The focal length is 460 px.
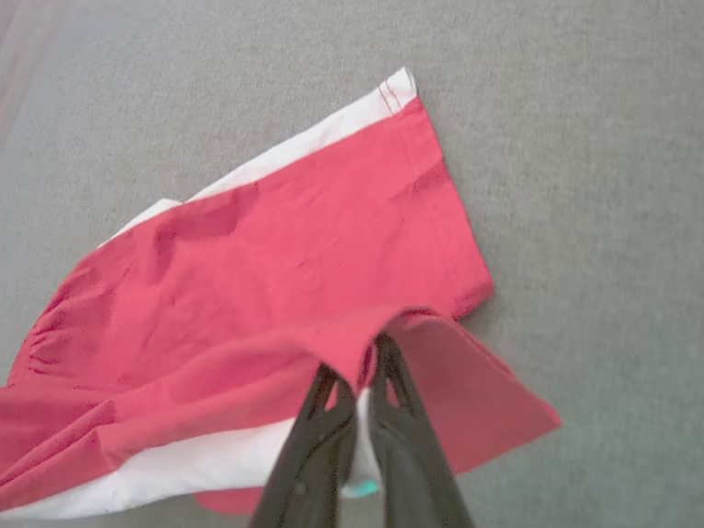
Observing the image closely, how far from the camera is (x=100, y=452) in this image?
0.717ft

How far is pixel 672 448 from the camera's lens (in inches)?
6.72

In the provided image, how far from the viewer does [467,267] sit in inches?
8.63

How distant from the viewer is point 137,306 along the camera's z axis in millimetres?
289

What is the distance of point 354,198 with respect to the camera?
25.8cm

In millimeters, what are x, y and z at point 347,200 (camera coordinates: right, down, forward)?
(-3, -35, 260)

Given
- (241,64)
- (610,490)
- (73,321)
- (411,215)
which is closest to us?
(610,490)

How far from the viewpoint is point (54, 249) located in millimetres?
381

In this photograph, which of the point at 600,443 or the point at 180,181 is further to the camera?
the point at 180,181

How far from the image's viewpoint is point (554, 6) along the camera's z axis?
0.833 ft

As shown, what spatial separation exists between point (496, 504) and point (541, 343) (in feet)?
0.25

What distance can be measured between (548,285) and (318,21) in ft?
0.83

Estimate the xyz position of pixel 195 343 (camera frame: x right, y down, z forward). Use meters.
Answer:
(-0.092, 0.047, 0.265)

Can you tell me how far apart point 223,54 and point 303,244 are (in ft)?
0.68

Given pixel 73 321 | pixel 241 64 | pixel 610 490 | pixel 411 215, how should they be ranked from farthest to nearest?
pixel 241 64 → pixel 73 321 → pixel 411 215 → pixel 610 490

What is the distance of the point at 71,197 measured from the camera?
39.1 centimetres

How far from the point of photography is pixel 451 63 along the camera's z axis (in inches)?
10.73

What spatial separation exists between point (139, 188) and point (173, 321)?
142mm

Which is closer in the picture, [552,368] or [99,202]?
[552,368]

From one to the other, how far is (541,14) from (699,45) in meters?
0.08

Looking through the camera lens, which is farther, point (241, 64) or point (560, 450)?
point (241, 64)

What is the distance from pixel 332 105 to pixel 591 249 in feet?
0.60

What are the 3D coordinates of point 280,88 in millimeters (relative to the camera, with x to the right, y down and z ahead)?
(-50, -124, 336)
